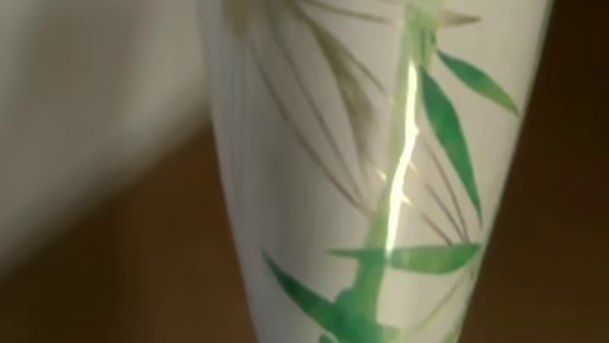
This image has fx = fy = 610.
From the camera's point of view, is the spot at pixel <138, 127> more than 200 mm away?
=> yes
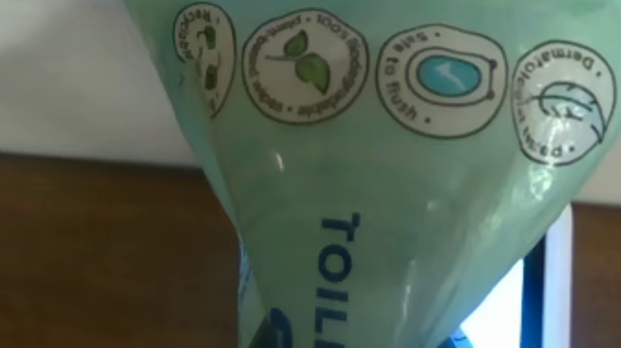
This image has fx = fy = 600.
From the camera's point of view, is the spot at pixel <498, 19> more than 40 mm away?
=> yes
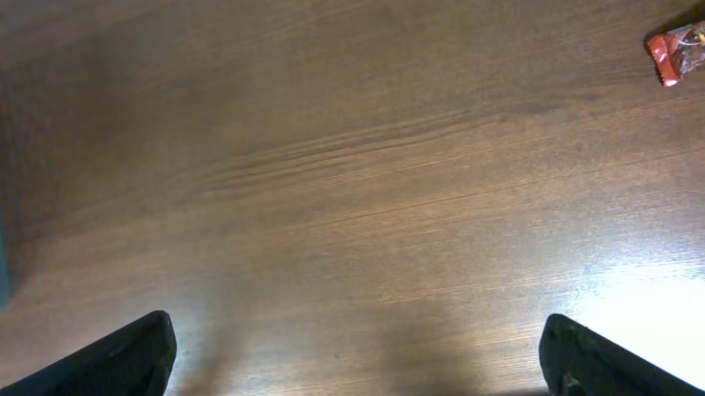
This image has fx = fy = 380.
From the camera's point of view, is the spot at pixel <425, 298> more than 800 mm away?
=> no
